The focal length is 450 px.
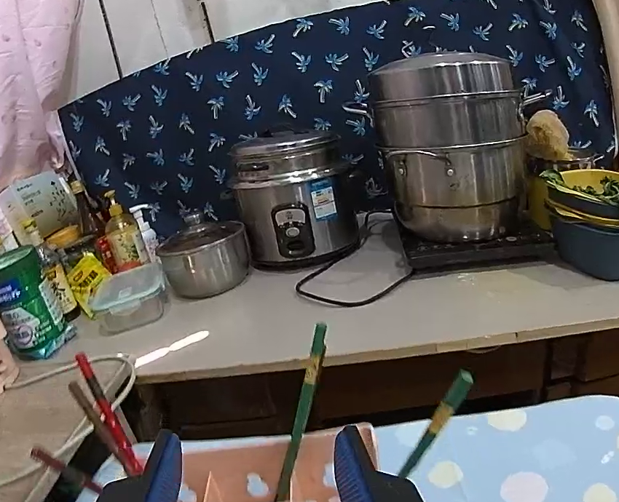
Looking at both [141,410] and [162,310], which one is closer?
[141,410]

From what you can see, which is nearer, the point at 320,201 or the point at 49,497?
the point at 49,497

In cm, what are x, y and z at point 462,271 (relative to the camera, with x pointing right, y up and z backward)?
(26.9, -2.9, -76.3)

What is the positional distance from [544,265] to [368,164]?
51.2 centimetres

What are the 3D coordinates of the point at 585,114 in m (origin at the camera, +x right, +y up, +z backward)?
(0.644, 0.345, -0.882)

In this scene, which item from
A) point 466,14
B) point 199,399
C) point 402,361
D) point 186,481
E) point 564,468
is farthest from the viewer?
point 466,14

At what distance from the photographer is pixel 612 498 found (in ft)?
0.995

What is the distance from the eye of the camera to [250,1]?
42.13 inches

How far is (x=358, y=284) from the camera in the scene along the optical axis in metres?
0.788

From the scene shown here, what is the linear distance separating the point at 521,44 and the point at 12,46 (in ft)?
3.963

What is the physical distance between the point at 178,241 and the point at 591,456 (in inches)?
30.45

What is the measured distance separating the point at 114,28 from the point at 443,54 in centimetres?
92.3

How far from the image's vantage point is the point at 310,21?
38.33 inches

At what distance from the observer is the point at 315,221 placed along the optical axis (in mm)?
861

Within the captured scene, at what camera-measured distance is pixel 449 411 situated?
224 mm

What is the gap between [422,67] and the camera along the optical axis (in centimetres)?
67.9

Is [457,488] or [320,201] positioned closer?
[457,488]

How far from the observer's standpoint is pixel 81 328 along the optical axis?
2.792 feet

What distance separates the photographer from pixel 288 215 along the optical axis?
2.791 ft

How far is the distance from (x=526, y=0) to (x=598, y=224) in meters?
0.644

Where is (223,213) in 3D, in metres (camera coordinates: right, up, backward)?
(-0.230, 0.104, -1.206)

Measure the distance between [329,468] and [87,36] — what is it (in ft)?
4.320

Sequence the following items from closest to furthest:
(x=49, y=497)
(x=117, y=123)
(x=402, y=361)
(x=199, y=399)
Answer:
(x=49, y=497)
(x=402, y=361)
(x=199, y=399)
(x=117, y=123)
